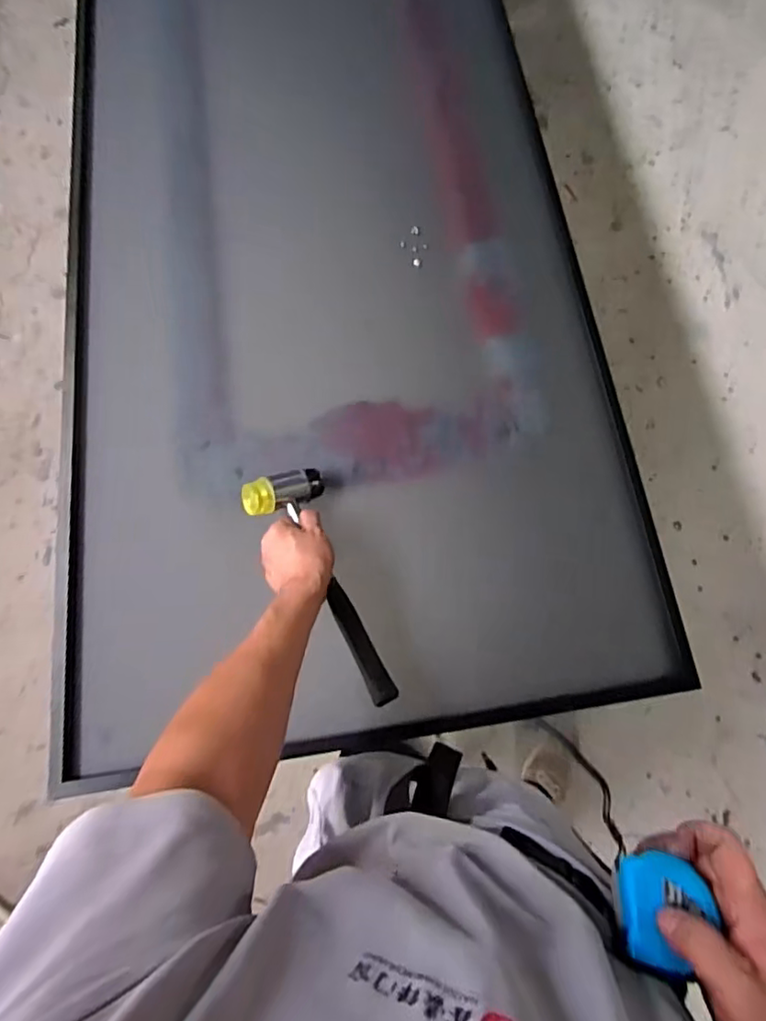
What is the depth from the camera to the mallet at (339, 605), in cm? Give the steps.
Opposite edges: (252, 481), (396, 698)
Actual size across the line of sight ≈ 30.8 cm
Apparent size = √((396 − 252)² + (698 − 481)²) = 260 px
Focal length ≈ 580 px
Distance from the camera = focal length × actual size ÷ apparent size = 580 × 30.8 ÷ 260 = 68.7 cm
